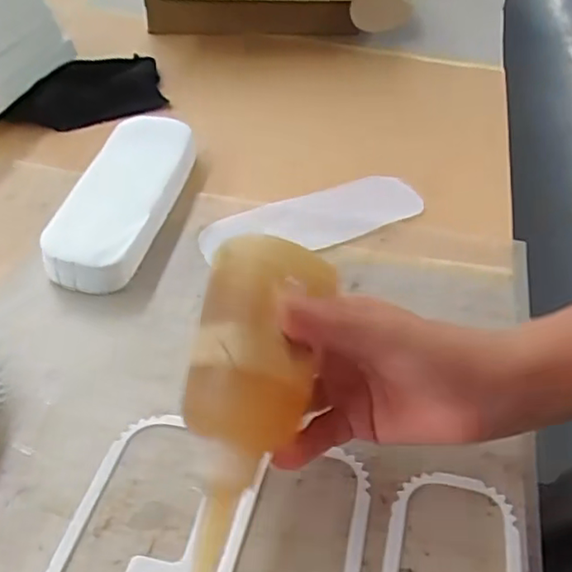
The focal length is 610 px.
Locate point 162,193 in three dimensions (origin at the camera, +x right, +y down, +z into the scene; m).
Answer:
(-0.098, -0.074, 0.494)

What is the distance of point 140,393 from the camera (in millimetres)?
382

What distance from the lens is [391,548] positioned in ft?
1.03

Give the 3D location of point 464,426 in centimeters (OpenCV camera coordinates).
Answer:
(9.0, 7.1, 30.2)

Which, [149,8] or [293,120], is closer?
[149,8]

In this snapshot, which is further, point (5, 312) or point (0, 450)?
point (5, 312)

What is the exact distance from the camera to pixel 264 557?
31.1 centimetres

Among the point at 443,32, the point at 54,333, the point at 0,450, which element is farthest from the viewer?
the point at 443,32

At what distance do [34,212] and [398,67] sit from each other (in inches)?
19.73

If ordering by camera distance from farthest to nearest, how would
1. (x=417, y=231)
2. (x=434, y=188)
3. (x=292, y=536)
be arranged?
(x=434, y=188) > (x=417, y=231) > (x=292, y=536)

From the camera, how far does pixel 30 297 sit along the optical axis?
43.3 cm

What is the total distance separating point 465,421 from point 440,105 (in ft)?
2.26

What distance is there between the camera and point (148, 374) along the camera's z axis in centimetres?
39.2

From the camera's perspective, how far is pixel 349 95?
2.695 feet

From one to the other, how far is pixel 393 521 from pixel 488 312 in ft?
0.58

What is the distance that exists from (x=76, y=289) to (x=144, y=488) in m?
0.16

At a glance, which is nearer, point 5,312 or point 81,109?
point 5,312

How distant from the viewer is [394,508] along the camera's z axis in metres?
0.33

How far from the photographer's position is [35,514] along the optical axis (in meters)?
0.33

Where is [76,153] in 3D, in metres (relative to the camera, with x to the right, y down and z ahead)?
(-0.185, -0.118, 0.553)

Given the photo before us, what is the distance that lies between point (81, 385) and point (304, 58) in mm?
525

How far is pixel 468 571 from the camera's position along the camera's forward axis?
0.30 meters

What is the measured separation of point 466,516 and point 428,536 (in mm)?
25
